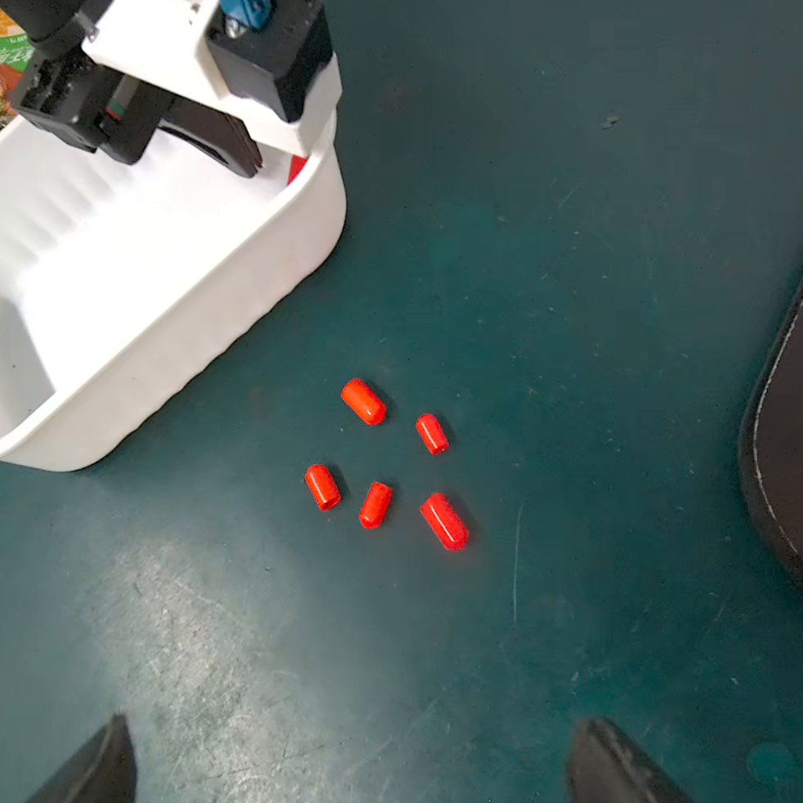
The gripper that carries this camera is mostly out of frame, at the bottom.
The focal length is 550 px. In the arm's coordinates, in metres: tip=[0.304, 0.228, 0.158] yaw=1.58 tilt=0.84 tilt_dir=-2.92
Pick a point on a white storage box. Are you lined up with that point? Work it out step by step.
White storage box: pixel (74, 276)
Where the gripper would land, going straight down: (423, 706)
Offset right in the image ≈ -0.214 m
Offset up in the image ≈ 0.234 m
Image right, in the arm's axes = (cos(yaw), sin(yaw)) = (cos(1.58), sin(1.58)) = (-0.009, 1.000)
Image up, in the arm's axes = (-sin(yaw), cos(yaw)) = (-1.000, -0.009)
Move = offset right * image right + offset up * image up = -0.214 * (-0.009, 1.000) + 0.234 * (-1.000, -0.009) = (-0.232, -0.216) m
Target = tip + move = (0.304, 0.228) + (-0.232, -0.216) = (0.072, 0.012) m
Length of the move = sqrt((-0.232)^2 + (-0.216)^2) = 0.317 m
Lined up (within 0.02 m)? 0.317 >= 0.02, so no
